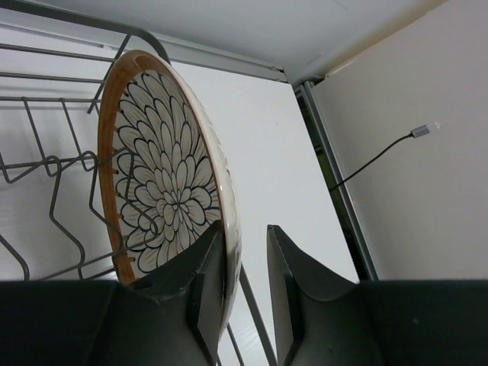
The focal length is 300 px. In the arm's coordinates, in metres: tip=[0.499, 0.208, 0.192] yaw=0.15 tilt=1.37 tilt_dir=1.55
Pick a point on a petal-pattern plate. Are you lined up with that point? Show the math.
Petal-pattern plate: pixel (168, 168)
Spot straight below the gripper: (139, 269)
Offset right in the image ~ -0.019 m, after correcting for the viewing angle (in raw pixels, the point is right of the landing spot)
Offset up in the image ~ 0.052 m
Image right, in the arm's axes = (cos(yaw), sin(yaw)) = (cos(0.15), sin(0.15)) = (0.989, 0.149)
Image up, in the arm's axes = (-sin(yaw), cos(yaw)) = (-0.149, 0.989)
Move = offset right * image right + offset up * image up = -0.019 * (0.989, 0.149) + 0.052 * (-0.149, 0.989) = (-0.027, 0.049) m
Target = tip + move = (0.499, 0.208) + (-0.027, 0.049) = (0.472, 0.257) m
Distance to move = sqrt((-0.027)**2 + 0.049**2) = 0.056 m
Lined up (within 0.02 m)? 0.056 >= 0.02, so no
